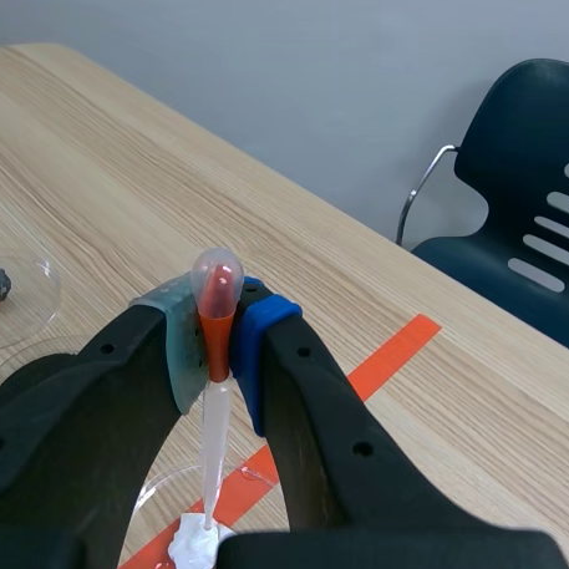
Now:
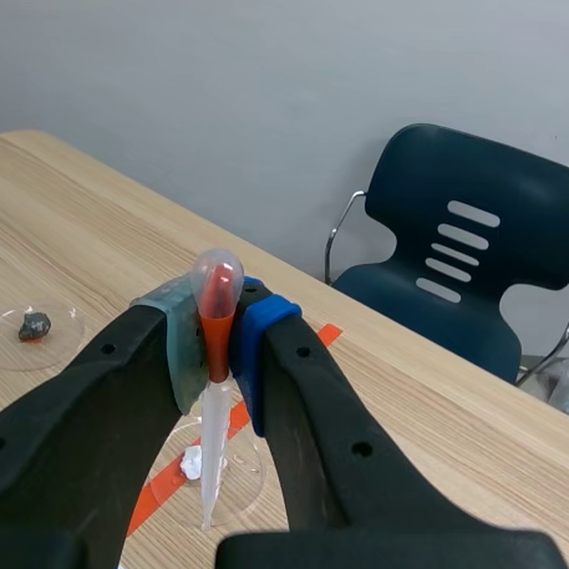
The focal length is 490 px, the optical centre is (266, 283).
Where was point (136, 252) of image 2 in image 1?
[154, 193]
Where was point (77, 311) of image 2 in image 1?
[56, 268]
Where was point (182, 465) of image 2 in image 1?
[170, 549]
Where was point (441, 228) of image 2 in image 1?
[551, 197]
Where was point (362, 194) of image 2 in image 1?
[453, 150]
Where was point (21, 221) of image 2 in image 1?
[11, 144]
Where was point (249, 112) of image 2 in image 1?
[320, 40]
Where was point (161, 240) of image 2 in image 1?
[190, 181]
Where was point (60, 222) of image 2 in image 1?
[61, 149]
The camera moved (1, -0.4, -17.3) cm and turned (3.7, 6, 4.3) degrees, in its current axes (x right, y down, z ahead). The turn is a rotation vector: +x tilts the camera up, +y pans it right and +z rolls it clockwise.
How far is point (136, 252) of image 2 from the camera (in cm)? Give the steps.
In image 1: (154, 193)
Lens distortion: small
Without the rotation = (154, 193) rotated by (-3.7, -6, -4.3) degrees = (94, 234)
Shift in x = 94 - 136 = -42 px
Pixels from centre = 94 - 266 = -172 px
Depth = (focal length · move right - pixels from centre · move ahead) / shift = (490 · 1 - (-172) · (-17.3)) / (-42) = (490 - 2975.6) / (-42) = -2485.6 / (-42) = 59.2 cm
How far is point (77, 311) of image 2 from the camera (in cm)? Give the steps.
In image 1: (56, 268)
Lens distortion: small
Without the rotation = (56, 268) rotated by (-3.7, -6, -4.3) degrees = (-7, 318)
Shift in x = -7 - 77 = -84 px
Pixels from centre = -7 - 266 = -273 px
Depth = (focal length · move right - pixels from centre · move ahead) / shift = (490 · 1 - (-273) · (-17.3)) / (-84) = (490 - 4722.9) / (-84) = -4232.9 / (-84) = 50.4 cm
